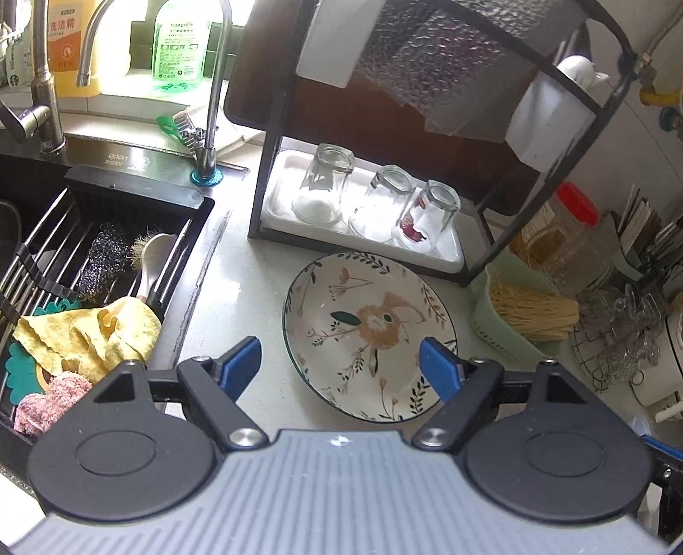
What distance separates the spot at [390, 173] from the spot at [503, 24], in cm? Just the number. -> 21.9
Looking at this photo, what's the depth of the spot at [437, 288], in cm? Just the number. -> 40.1
please estimate depth for the spot at [503, 24]
(in cm) Just the number. -> 17.0
Checking: how far is the spot at [247, 100] from the spot at [437, 288], in cm? Just the number. -> 32.2
What's the range from the camera to the spot at [362, 374], in cm? Just the number. -> 29.4
